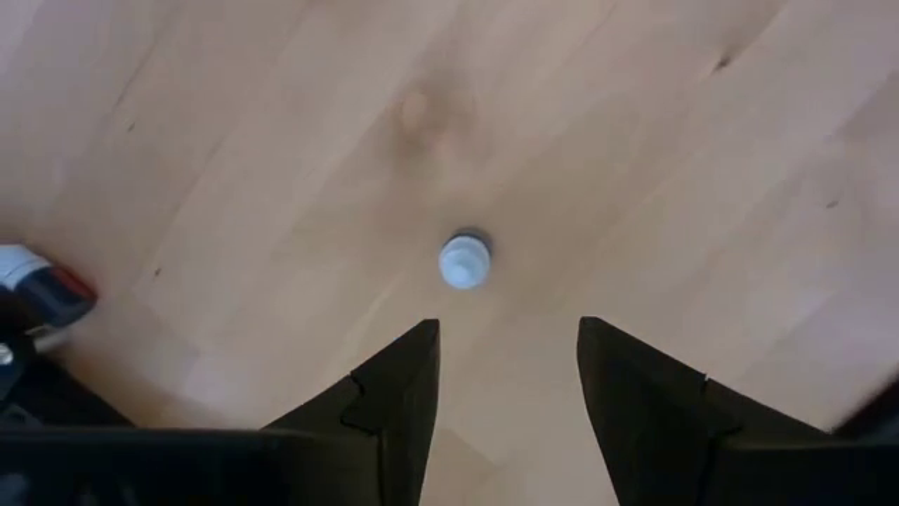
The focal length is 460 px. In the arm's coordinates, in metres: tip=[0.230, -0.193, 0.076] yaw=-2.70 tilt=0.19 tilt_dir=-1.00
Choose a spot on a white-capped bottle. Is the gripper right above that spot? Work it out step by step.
White-capped bottle: at (467, 263)
Going straight down, the gripper lands at: (484, 273)
Error right in the image ~ -0.007 m
Error up in the image ~ 0.004 m
Image right, in the arm's axes = (cos(yaw), sin(yaw)) = (cos(-2.70), sin(-2.70)) = (-0.904, -0.427)
Image up, in the arm's axes = (-sin(yaw), cos(yaw)) = (0.427, -0.904)
Move = error right * image right + error up * image up = -0.007 * (-0.904, -0.427) + 0.004 * (0.427, -0.904) = (0.008, -0.001) m
Target = tip + move = (0.230, -0.193) + (0.008, -0.001) = (0.238, -0.194) m
Length of the move = sqrt(0.008**2 + (-0.001)**2) = 0.008 m
Lined up (within 0.02 m)? 0.008 < 0.02, so yes
